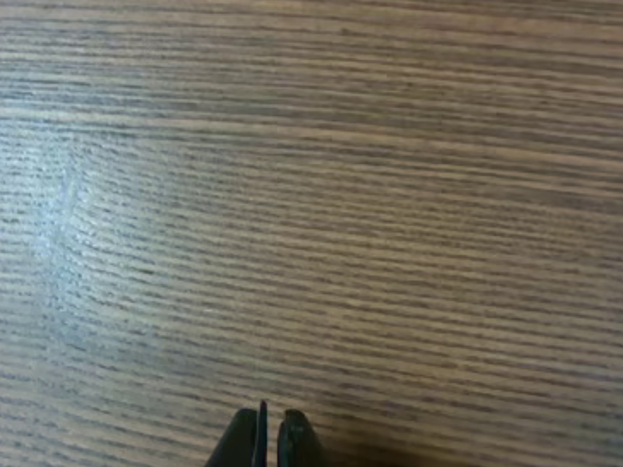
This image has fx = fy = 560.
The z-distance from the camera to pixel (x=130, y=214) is 12.4 cm.
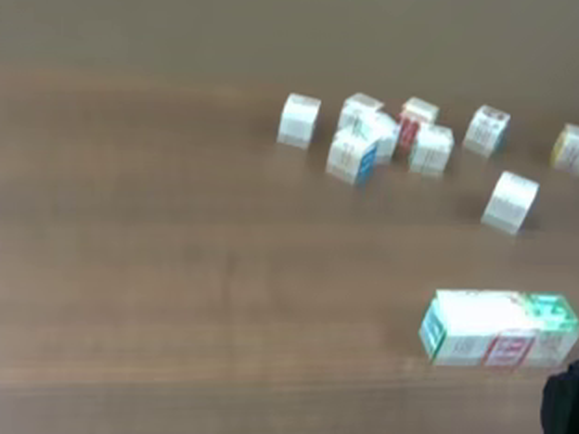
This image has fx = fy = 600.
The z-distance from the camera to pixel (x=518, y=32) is 66.3 cm.
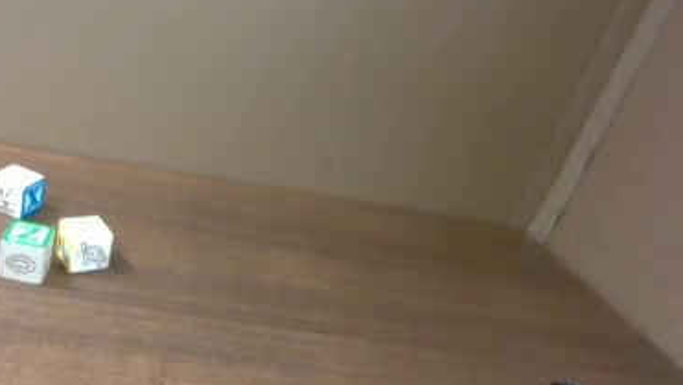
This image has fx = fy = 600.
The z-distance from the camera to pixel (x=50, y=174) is 52.7 cm.
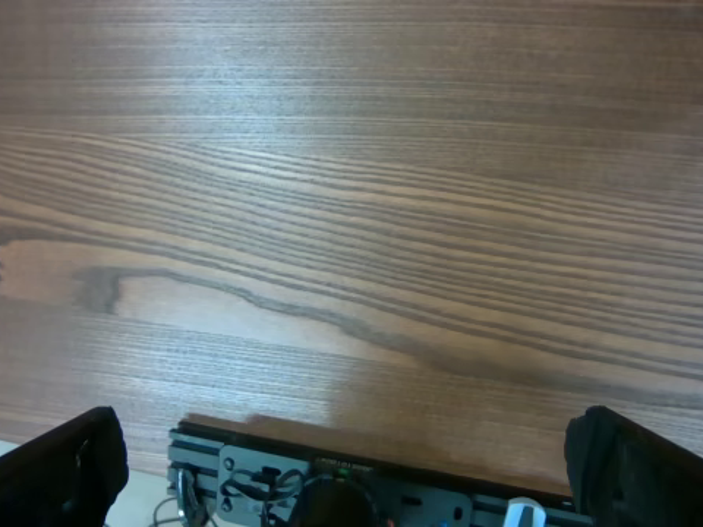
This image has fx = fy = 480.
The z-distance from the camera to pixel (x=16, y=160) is 40.8 cm.
